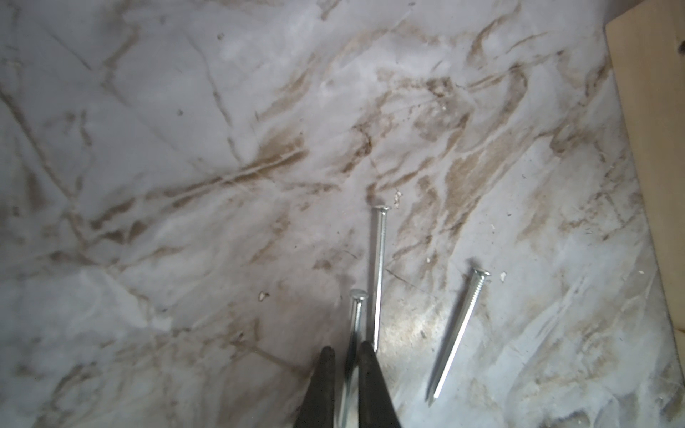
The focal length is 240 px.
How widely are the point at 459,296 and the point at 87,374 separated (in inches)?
5.64

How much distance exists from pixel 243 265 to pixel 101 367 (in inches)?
2.33

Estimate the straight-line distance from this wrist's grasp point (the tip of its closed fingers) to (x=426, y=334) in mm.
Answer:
38

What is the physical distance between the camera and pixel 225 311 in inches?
3.55

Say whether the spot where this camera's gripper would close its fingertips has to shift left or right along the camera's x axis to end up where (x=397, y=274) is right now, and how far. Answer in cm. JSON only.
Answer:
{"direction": "right", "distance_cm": 2.4}

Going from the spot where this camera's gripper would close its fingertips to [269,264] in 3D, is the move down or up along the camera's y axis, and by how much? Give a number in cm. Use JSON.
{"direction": "up", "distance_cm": 3.6}

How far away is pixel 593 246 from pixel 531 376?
64mm

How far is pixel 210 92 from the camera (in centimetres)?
8.5

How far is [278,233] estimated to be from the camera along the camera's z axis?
0.091m

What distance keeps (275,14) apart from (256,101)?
0.098ft

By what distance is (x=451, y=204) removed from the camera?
101 millimetres

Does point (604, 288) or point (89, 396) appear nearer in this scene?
point (89, 396)

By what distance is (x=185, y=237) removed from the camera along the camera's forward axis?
8.7 cm

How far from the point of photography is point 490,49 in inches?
3.92

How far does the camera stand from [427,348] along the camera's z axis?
10.3 cm

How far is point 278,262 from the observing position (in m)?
0.092

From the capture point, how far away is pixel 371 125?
0.094 meters

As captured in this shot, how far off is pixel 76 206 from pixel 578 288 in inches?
8.11

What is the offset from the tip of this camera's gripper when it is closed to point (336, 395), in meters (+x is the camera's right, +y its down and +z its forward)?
(-0.001, 0.015, 0.003)

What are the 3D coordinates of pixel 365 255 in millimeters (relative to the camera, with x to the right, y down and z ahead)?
(11, 13, 97)

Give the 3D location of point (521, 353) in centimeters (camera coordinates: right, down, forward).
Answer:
(8.4, 5.6, 11.0)

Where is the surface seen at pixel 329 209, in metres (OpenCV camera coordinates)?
(-0.003, -0.005, 0.094)

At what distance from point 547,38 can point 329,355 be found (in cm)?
15.1

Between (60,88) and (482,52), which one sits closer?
(60,88)
